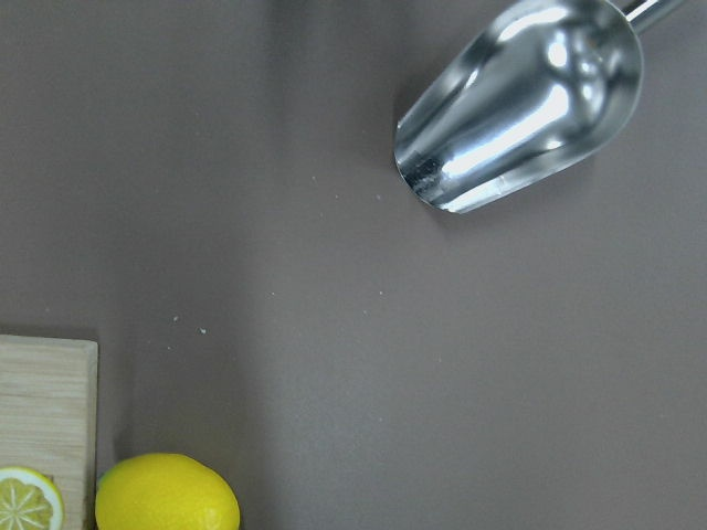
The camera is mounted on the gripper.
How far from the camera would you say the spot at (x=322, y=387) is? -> Approx. 34.5 cm.
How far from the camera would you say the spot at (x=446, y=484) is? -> Approx. 35.7 cm.
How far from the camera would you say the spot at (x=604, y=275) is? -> Approx. 34.9 cm.
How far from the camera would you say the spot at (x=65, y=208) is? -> Approx. 32.5 cm.
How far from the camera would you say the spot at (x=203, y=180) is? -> Approx. 32.8 cm.
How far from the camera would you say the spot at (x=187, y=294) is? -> Approx. 33.4 cm.
